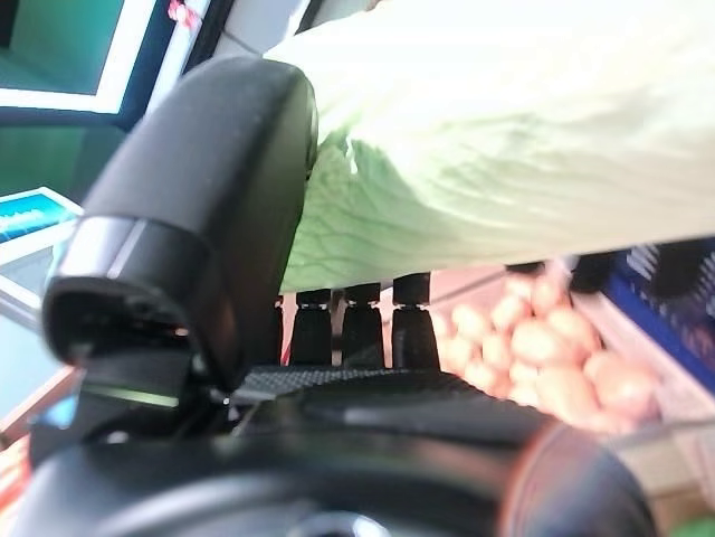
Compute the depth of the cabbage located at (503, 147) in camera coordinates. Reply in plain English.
In camera coordinates, the cabbage located at (503, 147) has a depth of 8.9 centimetres.
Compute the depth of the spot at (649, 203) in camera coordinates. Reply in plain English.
In camera coordinates, the spot at (649, 203) has a depth of 8.4 centimetres.
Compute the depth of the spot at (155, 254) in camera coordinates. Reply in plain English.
In camera coordinates, the spot at (155, 254) has a depth of 4.1 centimetres.
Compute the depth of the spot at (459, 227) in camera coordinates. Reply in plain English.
In camera coordinates, the spot at (459, 227) has a depth of 9.7 centimetres.
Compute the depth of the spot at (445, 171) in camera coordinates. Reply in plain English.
In camera coordinates, the spot at (445, 171) has a depth of 9.3 centimetres.
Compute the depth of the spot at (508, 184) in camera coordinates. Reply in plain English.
In camera coordinates, the spot at (508, 184) has a depth of 9.1 centimetres.
